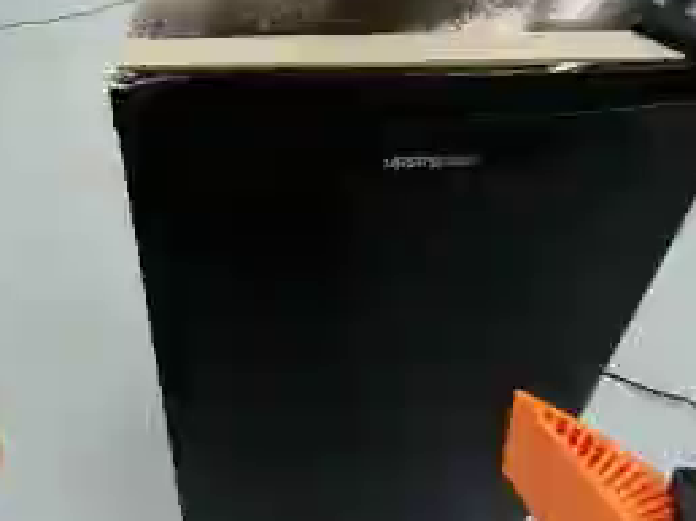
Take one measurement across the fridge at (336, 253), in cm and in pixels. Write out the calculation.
Actual size ≈ 45.6 cm
Endpoints: (139, 264), (676, 236)
Apparent size = √((676 − 139)² + (264 − 236)²) = 538 px
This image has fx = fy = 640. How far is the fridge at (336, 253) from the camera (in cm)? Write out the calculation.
Distance from the camera = focal length × actual size / apparent size = 640 × 45.6 / 538 = 54.2 cm
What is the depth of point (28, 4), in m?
2.847
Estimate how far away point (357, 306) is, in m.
0.585
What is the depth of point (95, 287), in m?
1.439
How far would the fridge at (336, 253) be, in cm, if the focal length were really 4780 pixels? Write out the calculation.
Distance from the camera = focal length × actual size / apparent size = 4780 × 45.6 / 538 = 405.1 cm
